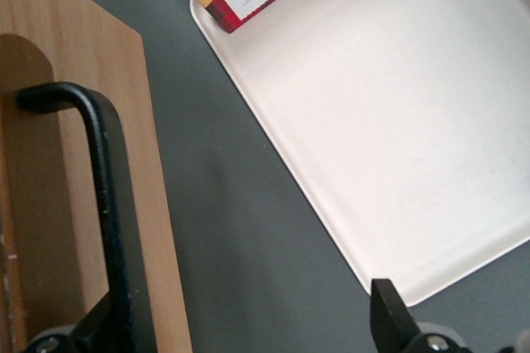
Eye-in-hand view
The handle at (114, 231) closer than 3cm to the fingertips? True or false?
false
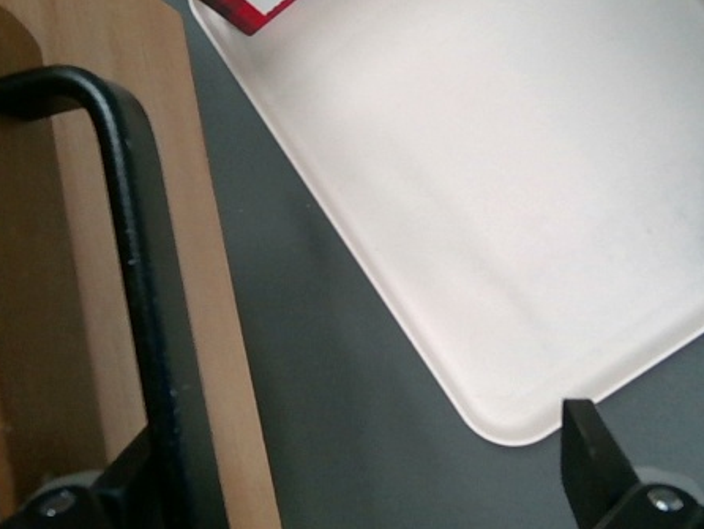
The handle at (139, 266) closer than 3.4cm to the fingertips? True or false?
false
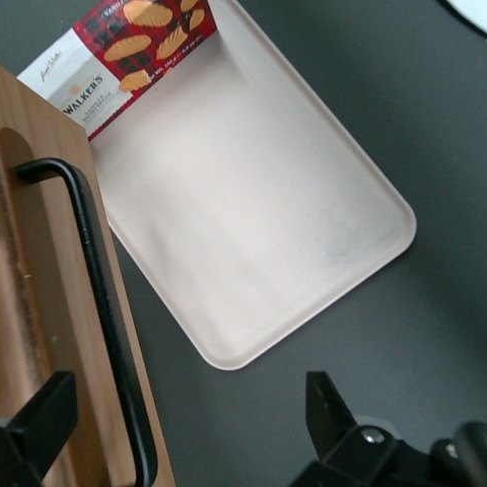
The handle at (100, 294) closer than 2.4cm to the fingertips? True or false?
false
